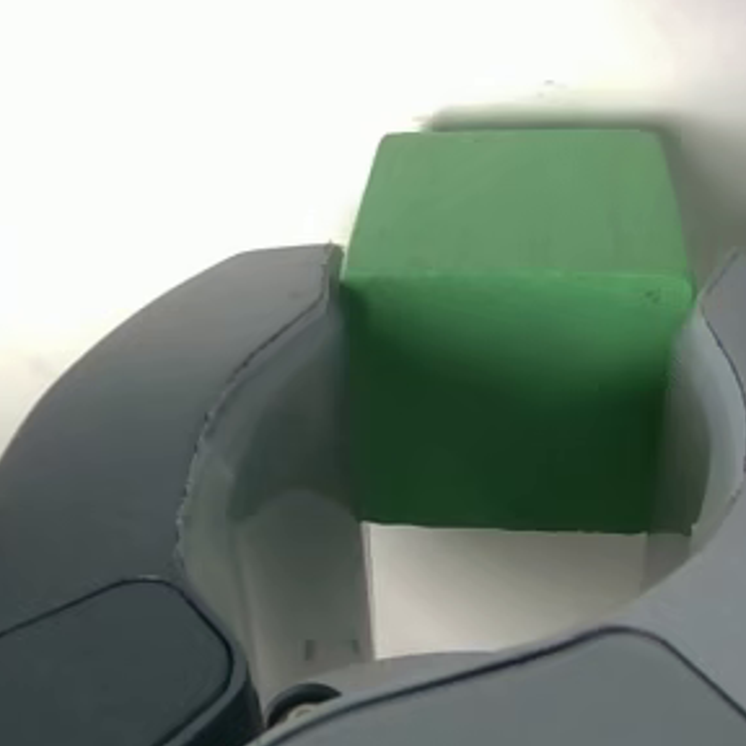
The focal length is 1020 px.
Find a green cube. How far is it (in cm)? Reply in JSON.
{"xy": [519, 291], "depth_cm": 10.5}
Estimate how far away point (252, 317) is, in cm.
10.4
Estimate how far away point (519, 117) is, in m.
0.156
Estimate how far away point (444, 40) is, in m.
0.151
